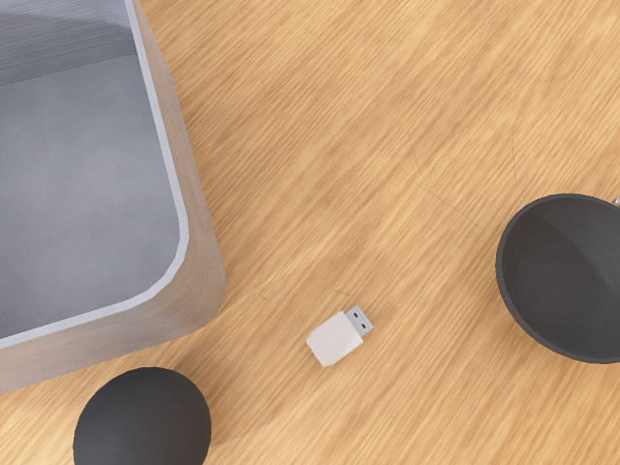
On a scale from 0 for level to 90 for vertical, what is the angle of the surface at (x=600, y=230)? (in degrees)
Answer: About 55°.
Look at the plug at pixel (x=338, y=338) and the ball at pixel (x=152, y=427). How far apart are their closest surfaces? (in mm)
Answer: About 66 millimeters.
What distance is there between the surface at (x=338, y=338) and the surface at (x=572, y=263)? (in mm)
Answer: About 162 millimeters.
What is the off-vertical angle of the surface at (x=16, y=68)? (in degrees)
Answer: About 0°.
